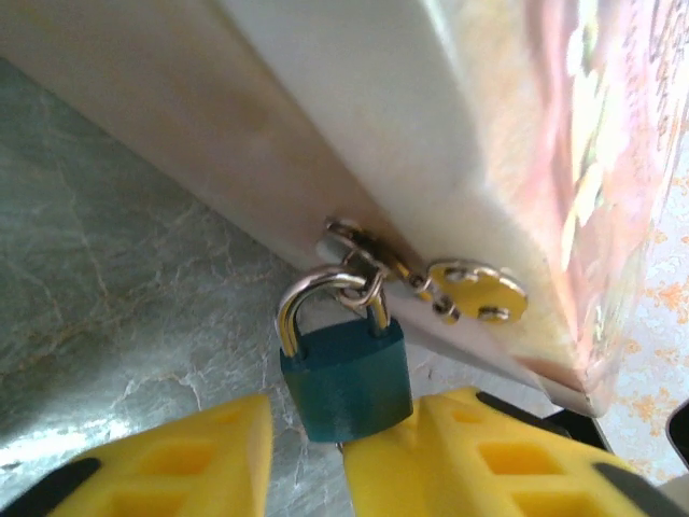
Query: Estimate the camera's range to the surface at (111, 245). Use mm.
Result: 95
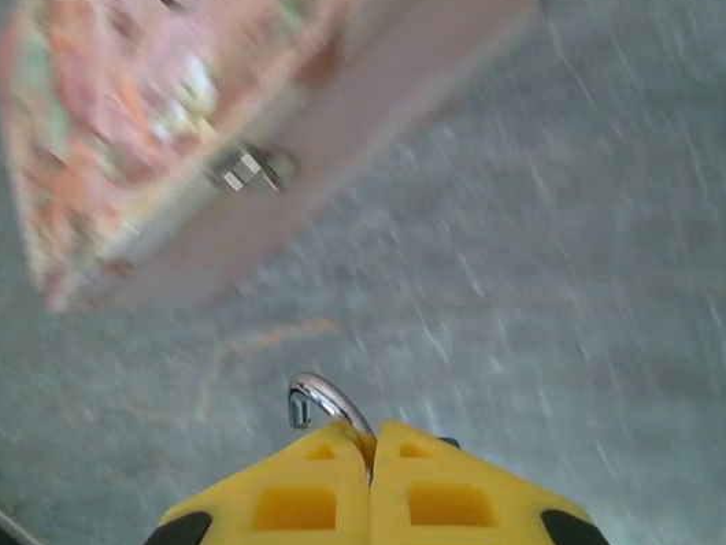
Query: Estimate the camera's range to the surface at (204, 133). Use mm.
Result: 193
